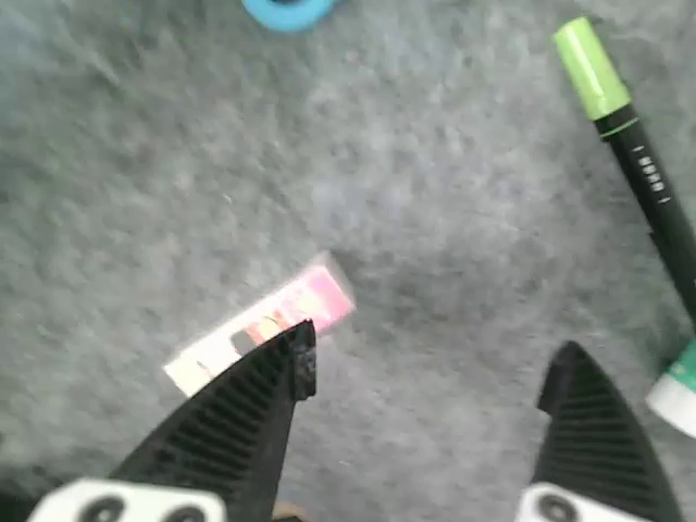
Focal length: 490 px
Input: Given the green-capped marker at pixel 630,143 and the spot at pixel 501,427, return the one closer to the camera. Reply in plain English.
Output: Going with the green-capped marker at pixel 630,143.
Input: I'd like the distance from the camera to the pink eraser at pixel 266,324. Give it in centimetres. Reply in plain English.
Output: 14.6cm or so.
Input: Tell me the distance between the pink eraser at pixel 266,324 and the spot at pixel 44,110. Give it in centimetres. Reply in plain English.
Output: The distance is about 8.6cm.
Input: From the viewpoint of this shot, is the spot at pixel 343,430 under 6.8cm away? Write 1 for yes and 0 for no.
Output: 0
Input: i need the depth for the spot at pixel 76,202
Give it in centimetres. Reply in plain English.
Output: It's 14.4cm away.
Input: How much depth separates the spot at pixel 44,110 from the spot at pixel 406,485 in centimetres? Reply in plain English.
Output: Just about 4.0cm.
